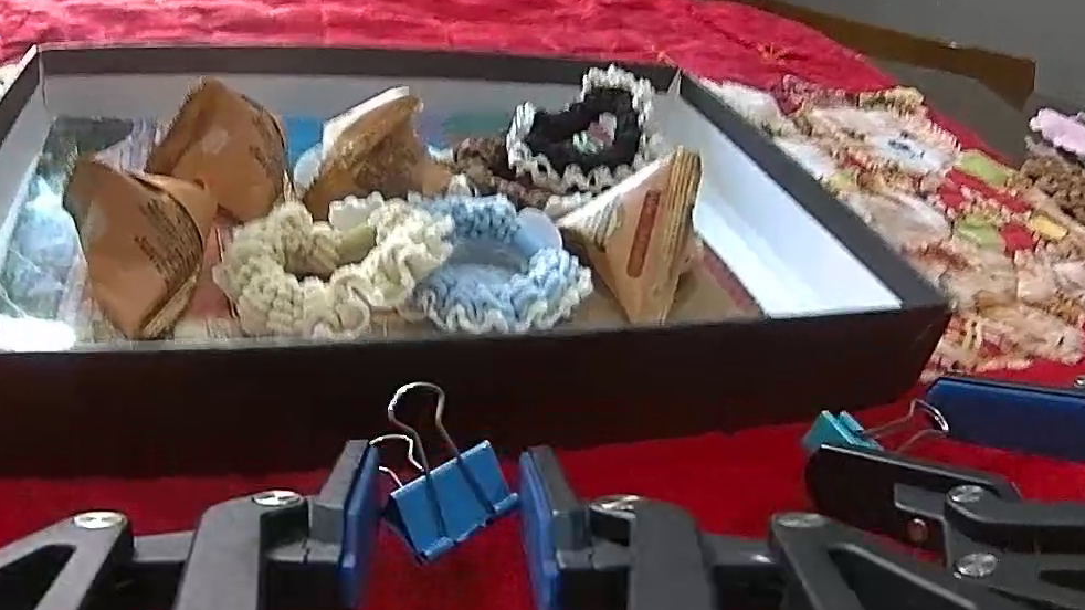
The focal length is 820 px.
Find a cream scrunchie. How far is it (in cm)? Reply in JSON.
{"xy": [270, 279], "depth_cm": 23.4}
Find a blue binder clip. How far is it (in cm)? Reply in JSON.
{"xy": [454, 498], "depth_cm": 14.2}
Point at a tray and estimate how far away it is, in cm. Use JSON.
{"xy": [239, 403], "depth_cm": 18.5}
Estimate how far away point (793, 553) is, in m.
0.086
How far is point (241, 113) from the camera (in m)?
0.273
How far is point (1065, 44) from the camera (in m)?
0.869
